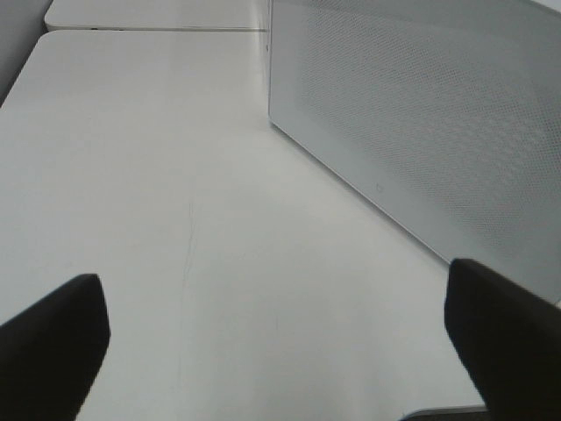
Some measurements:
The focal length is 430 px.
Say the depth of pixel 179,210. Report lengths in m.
~0.464 m
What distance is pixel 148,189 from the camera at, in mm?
~482 mm
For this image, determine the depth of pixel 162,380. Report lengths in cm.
~35.0 cm
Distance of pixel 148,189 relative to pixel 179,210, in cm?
~4.7 cm
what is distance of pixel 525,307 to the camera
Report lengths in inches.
~3.6 in
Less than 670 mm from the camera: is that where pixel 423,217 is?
Yes
